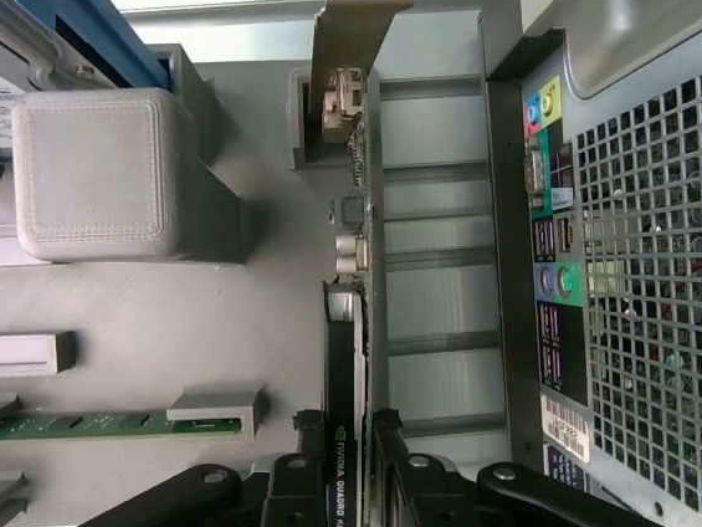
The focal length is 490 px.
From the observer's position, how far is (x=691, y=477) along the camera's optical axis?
13.1 cm

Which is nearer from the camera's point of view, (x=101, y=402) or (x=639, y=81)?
(x=639, y=81)

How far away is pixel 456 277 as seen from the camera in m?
0.231

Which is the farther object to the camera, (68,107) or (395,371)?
(395,371)

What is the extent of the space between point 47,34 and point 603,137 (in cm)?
16.0

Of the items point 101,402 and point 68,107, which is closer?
point 68,107

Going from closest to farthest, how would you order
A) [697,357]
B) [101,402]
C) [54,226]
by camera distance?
[54,226], [697,357], [101,402]

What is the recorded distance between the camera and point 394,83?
229mm

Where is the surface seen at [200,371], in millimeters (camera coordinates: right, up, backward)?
(-68, -49, -219)

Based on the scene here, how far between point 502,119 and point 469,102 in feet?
0.075

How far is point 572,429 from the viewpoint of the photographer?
191 mm

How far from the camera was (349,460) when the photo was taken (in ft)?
0.466

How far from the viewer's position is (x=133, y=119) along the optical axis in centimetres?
8.1

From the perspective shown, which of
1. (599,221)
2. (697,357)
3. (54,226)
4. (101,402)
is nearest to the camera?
(54,226)

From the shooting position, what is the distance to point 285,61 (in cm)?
22.3

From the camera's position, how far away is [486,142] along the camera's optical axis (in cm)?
23.1

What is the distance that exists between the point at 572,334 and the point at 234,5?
204 mm

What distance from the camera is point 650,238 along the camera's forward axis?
0.142 m

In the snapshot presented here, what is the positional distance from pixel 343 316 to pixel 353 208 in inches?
1.31

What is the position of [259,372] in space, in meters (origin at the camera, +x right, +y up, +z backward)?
(-0.042, -0.050, -0.221)

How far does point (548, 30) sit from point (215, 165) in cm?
14.3

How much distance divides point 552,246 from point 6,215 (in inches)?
9.22

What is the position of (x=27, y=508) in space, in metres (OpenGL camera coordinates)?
(-0.147, -0.112, -0.211)
